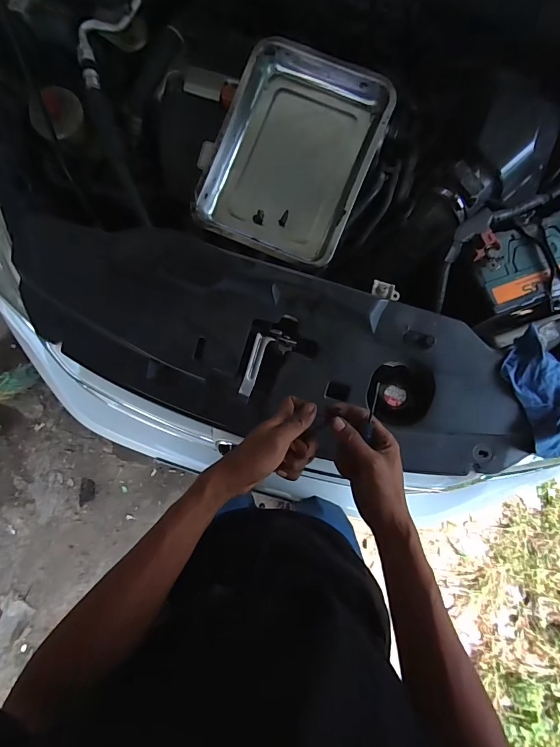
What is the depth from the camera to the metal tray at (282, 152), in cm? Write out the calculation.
Opposite edges: (329, 57), (253, 249)
True size across the line of sight ≈ 36.8 cm
Apparent size = sqrt((329 - 253)^2 + (249 - 57)^2) = 206 px
Focal length ≈ 380 px
Depth = focal length * true size / apparent size = 380 * 36.8 / 206 = 67.9 cm
